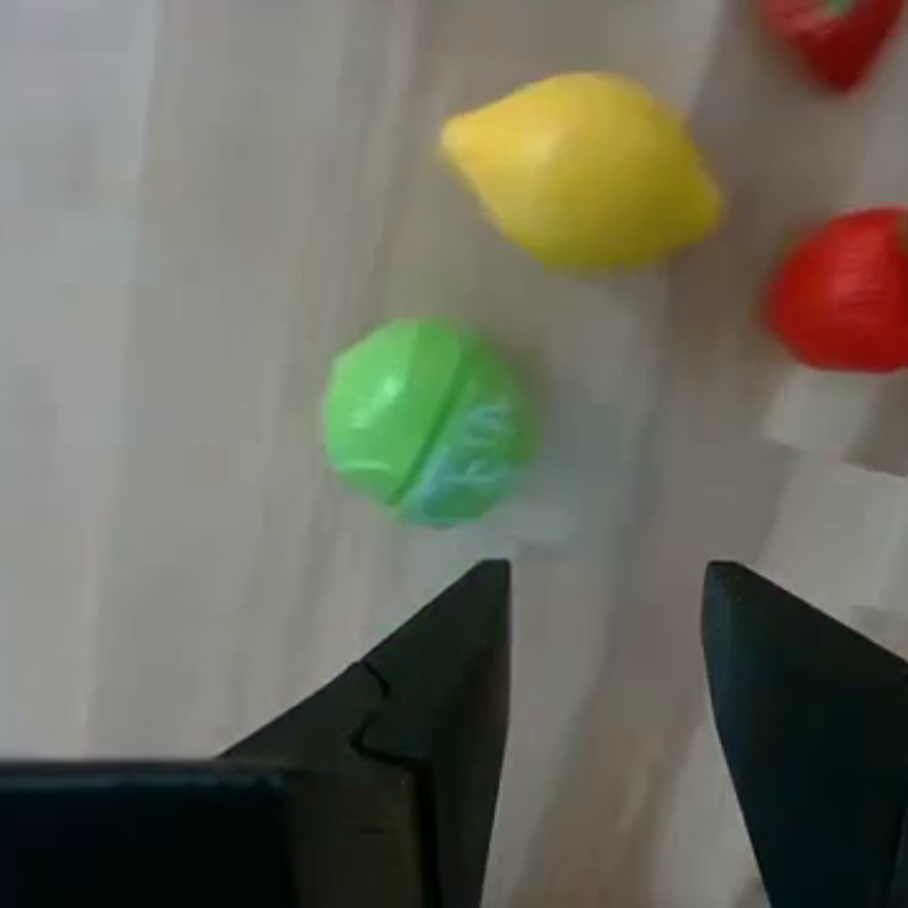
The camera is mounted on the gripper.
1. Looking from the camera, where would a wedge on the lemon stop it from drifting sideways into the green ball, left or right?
left
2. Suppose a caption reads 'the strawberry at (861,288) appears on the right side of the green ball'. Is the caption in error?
no
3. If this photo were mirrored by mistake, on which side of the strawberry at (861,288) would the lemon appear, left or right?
right
